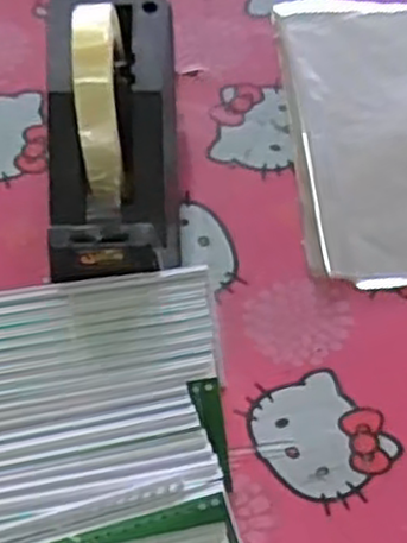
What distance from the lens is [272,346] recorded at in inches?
20.87

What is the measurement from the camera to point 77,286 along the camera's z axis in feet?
1.561

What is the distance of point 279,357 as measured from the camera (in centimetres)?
52.5

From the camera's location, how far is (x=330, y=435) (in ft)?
1.616

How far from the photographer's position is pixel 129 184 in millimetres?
512

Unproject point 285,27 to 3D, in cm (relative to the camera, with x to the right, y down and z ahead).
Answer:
(6.5, -18.4, 69.2)

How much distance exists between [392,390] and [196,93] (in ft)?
0.888

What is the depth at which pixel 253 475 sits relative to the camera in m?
0.480

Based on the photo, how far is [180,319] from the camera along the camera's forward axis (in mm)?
461

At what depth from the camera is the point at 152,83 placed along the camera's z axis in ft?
1.739

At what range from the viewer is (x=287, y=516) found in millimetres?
465

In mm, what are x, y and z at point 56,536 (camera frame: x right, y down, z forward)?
(-68, 122, 388)

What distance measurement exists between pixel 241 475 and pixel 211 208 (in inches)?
7.59

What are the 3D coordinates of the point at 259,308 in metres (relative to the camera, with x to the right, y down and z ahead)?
(0.036, 0.024, 0.547)
